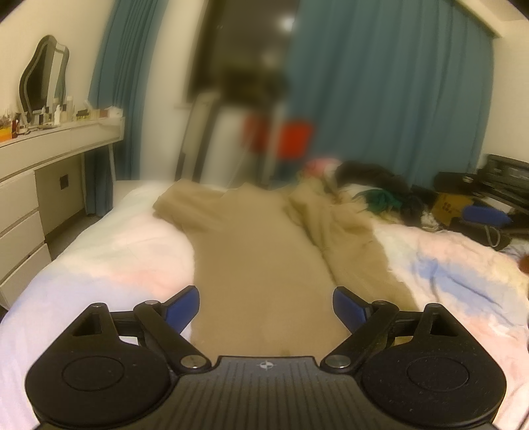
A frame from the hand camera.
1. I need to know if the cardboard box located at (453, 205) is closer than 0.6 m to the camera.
No
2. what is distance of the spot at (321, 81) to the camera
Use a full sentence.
Along the camera's viewing axis, the spot at (321, 81) is 1.32 m out.
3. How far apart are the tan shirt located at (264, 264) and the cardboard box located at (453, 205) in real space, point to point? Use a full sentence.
The straight-line distance between the tan shirt located at (264, 264) and the cardboard box located at (453, 205) is 1.69 m.
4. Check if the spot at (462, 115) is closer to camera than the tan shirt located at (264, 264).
No
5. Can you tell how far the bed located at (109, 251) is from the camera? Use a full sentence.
The range from the camera to the bed located at (109, 251) is 0.30 m.
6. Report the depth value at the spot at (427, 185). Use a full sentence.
From the viewpoint of this photo, the spot at (427, 185) is 1.60 m away.
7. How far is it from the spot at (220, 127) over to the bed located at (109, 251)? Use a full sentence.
The 3D distance between the spot at (220, 127) and the bed located at (109, 251) comes to 1.41 m.
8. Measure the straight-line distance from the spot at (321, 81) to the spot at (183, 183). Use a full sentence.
A straight line from the spot at (321, 81) to the spot at (183, 183) would be 1.28 m long.
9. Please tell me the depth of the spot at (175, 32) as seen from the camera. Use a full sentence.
The camera's distance to the spot at (175, 32) comes out to 1.19 m.
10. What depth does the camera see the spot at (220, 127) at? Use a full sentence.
The camera is separated from the spot at (220, 127) by 1.51 m.
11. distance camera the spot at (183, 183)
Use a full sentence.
The camera depth at the spot at (183, 183) is 0.51 m.
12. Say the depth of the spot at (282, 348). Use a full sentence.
The picture puts the spot at (282, 348) at a depth of 0.25 m.
